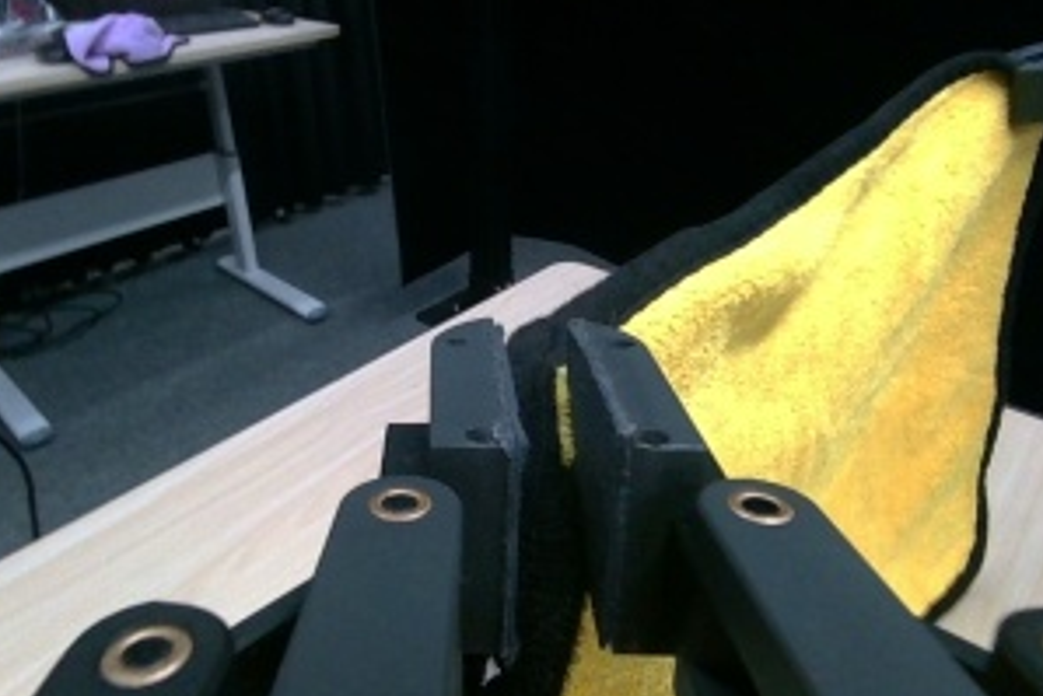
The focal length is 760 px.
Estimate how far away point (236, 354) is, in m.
2.022
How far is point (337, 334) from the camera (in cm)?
210.3
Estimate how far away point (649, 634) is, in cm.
8.1
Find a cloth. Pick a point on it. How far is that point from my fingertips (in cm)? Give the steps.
Where the fingertips would meet: at (534, 376), depth ≈ 11.2 cm
Cloth: at (113, 40), depth ≈ 168.2 cm
Forward = object depth − fingertip depth = 168.2 − 11.2 = 157.0 cm
Right of the fingertips ≈ -78.8 cm
Down from the fingertips ≈ -65.7 cm
Distance = √(forward² + right² + down²) = √(157.0² + (-78.8)² + (-65.7)²) = 187.5 cm
